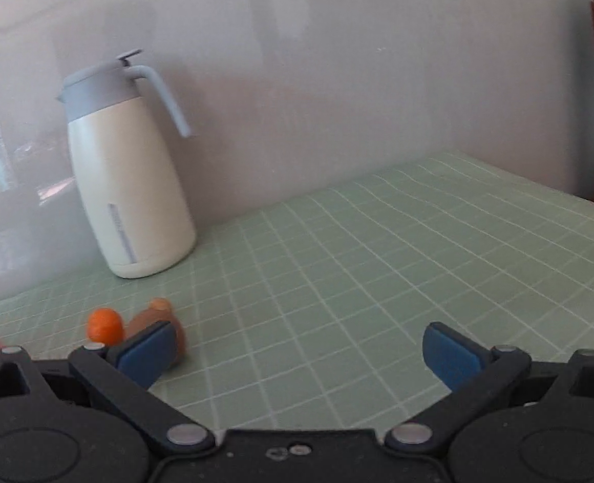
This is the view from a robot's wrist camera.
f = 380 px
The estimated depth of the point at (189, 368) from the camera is 27.6 centimetres.
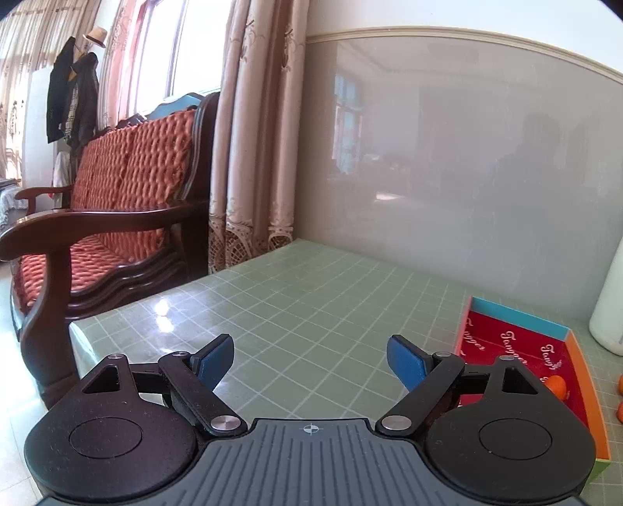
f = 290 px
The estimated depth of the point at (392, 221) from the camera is 59.9 centimetres.
